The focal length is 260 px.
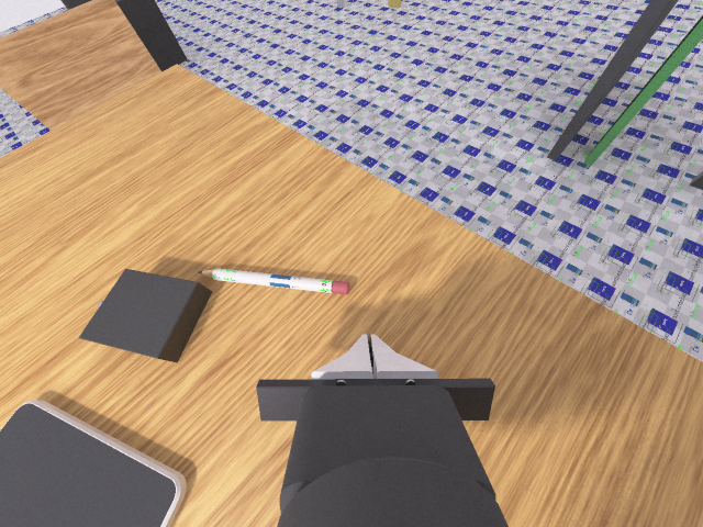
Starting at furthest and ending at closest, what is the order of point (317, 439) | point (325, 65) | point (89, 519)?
1. point (325, 65)
2. point (89, 519)
3. point (317, 439)

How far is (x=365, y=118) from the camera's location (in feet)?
4.387

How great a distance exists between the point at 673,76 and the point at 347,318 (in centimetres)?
208.4

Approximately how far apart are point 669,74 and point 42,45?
7.066 feet

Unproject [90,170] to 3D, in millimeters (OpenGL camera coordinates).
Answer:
(-314, 112, -318)

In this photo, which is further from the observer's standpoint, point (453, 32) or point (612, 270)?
point (453, 32)

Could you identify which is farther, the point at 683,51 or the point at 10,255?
the point at 683,51

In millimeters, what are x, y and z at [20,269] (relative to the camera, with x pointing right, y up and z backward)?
(-320, -6, -255)

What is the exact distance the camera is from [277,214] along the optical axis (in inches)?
10.10

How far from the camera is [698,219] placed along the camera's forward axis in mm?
898

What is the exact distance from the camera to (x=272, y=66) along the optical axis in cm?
167.9

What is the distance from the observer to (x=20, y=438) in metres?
0.175

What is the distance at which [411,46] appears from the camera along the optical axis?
1.627 m

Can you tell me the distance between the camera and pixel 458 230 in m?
0.228

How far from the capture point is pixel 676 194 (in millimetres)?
951

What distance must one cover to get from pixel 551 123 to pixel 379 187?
1.387 meters

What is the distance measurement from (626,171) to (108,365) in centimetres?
155.3
